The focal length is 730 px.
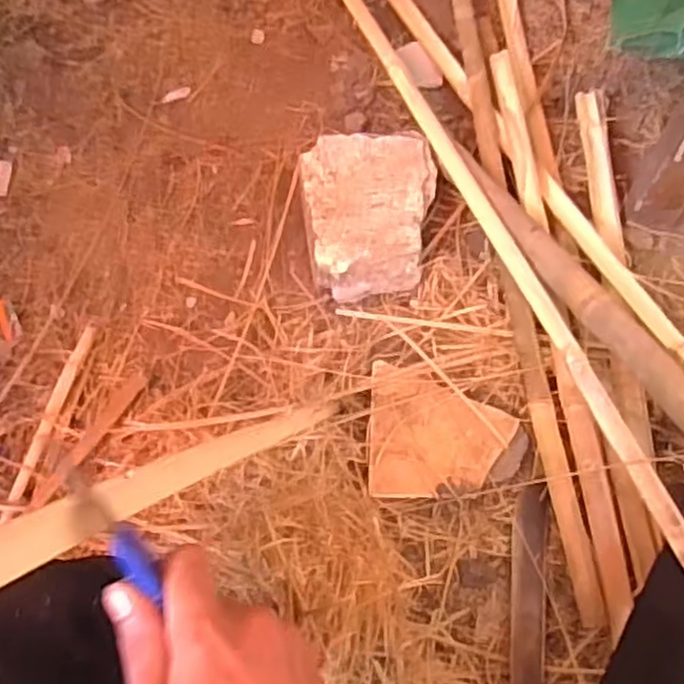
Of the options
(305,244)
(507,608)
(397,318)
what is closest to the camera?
(507,608)

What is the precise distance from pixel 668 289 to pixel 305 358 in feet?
1.44

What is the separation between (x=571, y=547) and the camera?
0.70 meters

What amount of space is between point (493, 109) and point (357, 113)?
19.5cm

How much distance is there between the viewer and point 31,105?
1094mm

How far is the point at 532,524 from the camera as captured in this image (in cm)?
75.4

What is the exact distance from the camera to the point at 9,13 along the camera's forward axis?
113.5 centimetres

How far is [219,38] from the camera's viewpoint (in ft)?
3.70

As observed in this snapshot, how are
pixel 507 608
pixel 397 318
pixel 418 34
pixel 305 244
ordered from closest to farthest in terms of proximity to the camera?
pixel 507 608 < pixel 397 318 < pixel 305 244 < pixel 418 34

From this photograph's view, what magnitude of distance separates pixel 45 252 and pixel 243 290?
28.6 cm

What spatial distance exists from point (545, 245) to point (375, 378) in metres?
0.24

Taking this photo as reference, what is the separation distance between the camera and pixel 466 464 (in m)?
0.77

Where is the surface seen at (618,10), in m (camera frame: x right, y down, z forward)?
(0.318, -0.380, 0.840)

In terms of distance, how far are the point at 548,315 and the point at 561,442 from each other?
5.32 inches

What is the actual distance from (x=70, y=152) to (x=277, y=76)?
31.3 cm

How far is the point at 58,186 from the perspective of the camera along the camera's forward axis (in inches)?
40.33

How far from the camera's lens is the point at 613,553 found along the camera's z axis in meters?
0.71

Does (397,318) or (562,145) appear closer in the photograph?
(397,318)

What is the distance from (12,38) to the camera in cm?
112.2

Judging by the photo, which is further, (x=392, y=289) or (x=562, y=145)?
(x=562, y=145)

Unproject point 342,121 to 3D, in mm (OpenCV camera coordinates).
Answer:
(1, -310, 1043)

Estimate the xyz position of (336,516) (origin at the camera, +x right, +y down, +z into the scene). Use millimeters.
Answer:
(-5, 175, 719)

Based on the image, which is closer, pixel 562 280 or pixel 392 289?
pixel 562 280
